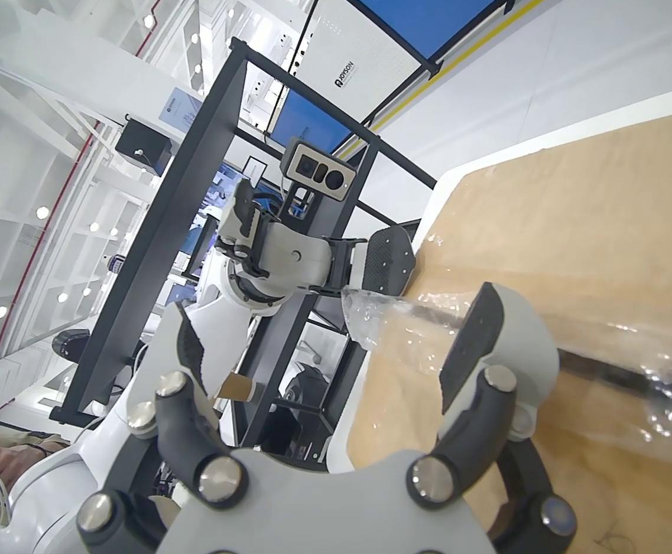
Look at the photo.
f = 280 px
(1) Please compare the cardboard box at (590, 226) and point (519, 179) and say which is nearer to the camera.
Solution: The cardboard box at (590, 226)
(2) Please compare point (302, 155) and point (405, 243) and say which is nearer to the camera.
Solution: Point (405, 243)
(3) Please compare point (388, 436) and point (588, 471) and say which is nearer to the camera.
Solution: Point (588, 471)
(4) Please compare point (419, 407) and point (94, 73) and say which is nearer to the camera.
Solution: Point (419, 407)
